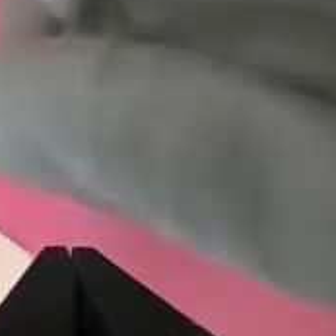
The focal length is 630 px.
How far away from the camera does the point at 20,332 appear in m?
0.07

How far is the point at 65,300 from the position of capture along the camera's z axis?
82 millimetres

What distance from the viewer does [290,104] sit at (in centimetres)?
14.8

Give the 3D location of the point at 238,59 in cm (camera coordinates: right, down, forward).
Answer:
(1.5, -2.5, 15.5)

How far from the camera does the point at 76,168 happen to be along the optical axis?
14.6 centimetres

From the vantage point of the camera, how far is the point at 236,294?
208 mm

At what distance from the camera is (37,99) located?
143 millimetres

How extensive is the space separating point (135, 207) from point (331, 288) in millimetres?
47

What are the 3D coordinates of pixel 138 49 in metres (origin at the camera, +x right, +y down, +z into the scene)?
(-0.007, -0.027, 0.148)

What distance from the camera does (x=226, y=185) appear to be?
0.486 feet

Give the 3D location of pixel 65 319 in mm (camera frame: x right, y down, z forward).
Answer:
(-13, 19, 77)

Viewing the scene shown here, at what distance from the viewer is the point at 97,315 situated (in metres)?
0.08

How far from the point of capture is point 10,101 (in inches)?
5.64
